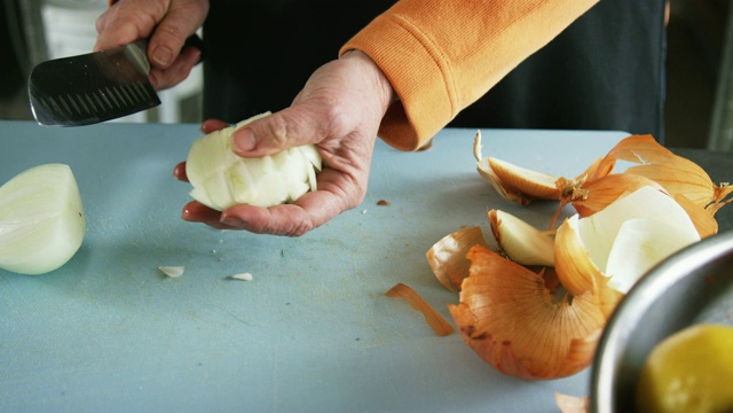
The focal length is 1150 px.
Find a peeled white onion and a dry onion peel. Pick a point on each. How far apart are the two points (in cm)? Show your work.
Peeled white onion: pixel (249, 173), depth ≈ 76.4 cm
Dry onion peel: pixel (523, 320), depth ≈ 73.2 cm
Difference in the image plane ≈ 20.2 cm
Depth difference = 76.4 - 73.2 = 3.2 cm
Straight-line distance = √(difference in the image plane² + depth difference²) = √(20.2² + 3.2²) = 20.5 cm
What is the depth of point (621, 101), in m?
1.049
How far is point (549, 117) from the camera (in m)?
1.058
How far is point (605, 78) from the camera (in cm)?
103.5
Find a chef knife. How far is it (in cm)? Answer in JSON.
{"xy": [94, 85], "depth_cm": 84.5}
